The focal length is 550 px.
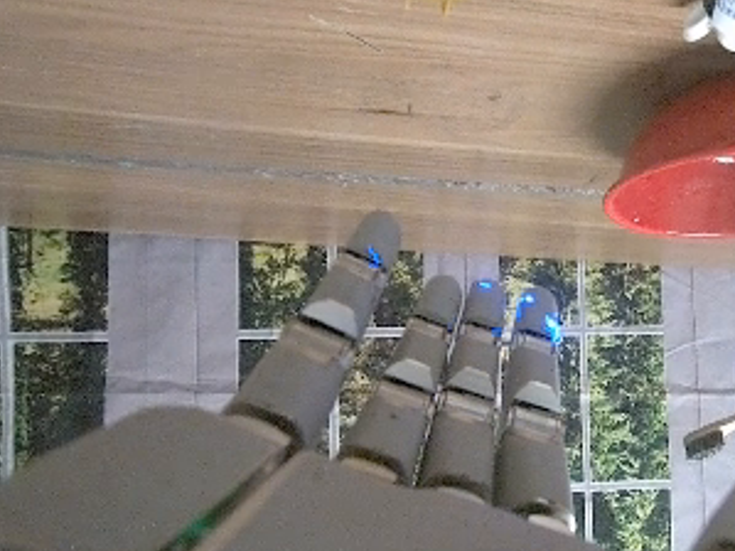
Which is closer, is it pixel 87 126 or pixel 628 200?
pixel 628 200

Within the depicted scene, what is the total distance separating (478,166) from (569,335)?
34.9cm

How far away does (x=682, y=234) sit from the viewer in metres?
0.37

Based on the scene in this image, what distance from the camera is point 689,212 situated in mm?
359

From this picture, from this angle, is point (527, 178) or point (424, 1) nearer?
point (424, 1)

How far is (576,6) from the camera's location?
0.25 metres

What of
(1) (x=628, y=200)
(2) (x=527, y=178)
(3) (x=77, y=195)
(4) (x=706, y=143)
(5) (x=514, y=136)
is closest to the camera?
(4) (x=706, y=143)

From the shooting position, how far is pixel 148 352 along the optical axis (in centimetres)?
79.5

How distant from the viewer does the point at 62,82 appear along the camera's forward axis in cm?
41.7

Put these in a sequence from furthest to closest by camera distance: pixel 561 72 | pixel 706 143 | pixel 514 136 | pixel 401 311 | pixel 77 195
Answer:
pixel 401 311 → pixel 77 195 → pixel 514 136 → pixel 561 72 → pixel 706 143

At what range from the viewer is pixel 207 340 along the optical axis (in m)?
0.79

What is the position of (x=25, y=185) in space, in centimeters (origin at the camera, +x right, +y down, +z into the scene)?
(-29.5, -6.8, 64.8)

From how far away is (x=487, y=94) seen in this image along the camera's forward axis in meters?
0.34

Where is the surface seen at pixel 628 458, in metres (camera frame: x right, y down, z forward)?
(0.344, 0.225, 0.660)

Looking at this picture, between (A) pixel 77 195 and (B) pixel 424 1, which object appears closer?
(B) pixel 424 1

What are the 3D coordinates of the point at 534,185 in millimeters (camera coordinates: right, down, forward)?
(143, -73, 467)

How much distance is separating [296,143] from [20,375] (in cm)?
54.8

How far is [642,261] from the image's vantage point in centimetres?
69.0

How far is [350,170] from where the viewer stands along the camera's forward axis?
0.50m

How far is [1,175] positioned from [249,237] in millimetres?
224

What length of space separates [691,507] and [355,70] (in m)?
0.65

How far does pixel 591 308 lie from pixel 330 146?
1.405 ft

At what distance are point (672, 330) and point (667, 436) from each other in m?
0.14
